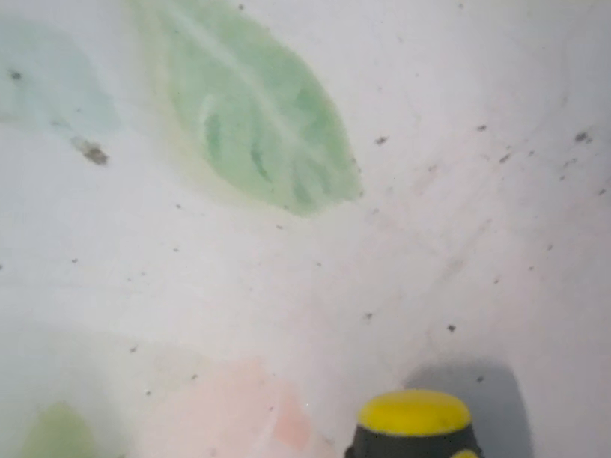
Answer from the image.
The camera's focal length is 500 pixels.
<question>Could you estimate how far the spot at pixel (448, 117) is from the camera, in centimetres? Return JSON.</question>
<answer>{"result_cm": 9.3}</answer>
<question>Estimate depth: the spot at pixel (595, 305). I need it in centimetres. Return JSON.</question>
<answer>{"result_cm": 8.2}</answer>
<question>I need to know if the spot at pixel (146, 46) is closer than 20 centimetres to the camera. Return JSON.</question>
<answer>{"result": true}</answer>
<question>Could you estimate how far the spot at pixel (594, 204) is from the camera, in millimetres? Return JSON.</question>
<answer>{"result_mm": 85}</answer>
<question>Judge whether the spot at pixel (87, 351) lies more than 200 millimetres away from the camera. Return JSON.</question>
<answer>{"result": false}</answer>
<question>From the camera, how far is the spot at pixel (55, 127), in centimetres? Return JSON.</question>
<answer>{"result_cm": 11.1}</answer>
